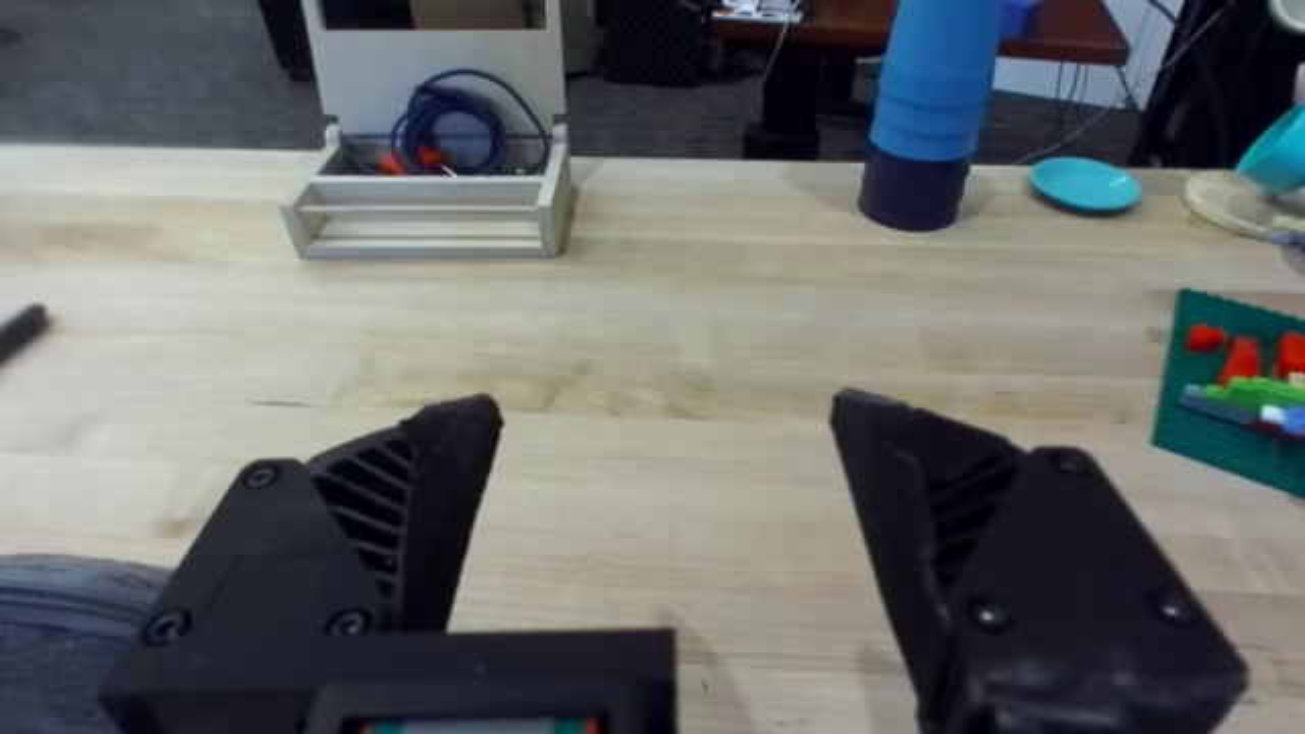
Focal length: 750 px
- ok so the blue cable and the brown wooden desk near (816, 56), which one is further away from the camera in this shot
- the brown wooden desk
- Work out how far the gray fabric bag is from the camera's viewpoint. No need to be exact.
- 220 millimeters
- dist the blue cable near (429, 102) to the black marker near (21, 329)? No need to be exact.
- 295 millimeters
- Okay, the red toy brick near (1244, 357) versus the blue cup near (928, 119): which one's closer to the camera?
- the red toy brick
